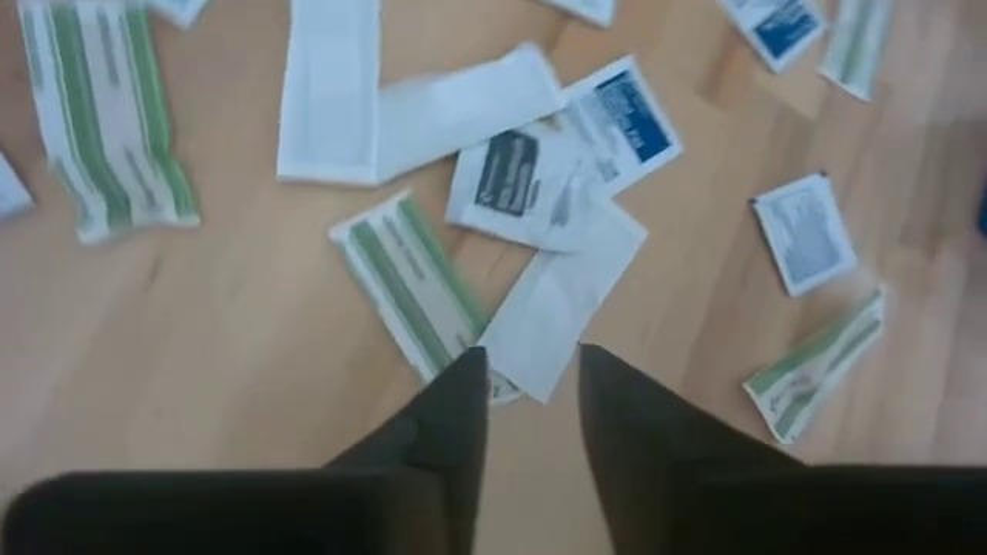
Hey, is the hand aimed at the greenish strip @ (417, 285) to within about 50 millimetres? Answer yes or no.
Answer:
Yes.
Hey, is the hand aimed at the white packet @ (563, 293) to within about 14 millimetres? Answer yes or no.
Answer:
No.
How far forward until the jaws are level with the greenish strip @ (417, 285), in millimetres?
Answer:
75
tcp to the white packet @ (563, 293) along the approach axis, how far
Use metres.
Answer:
0.086
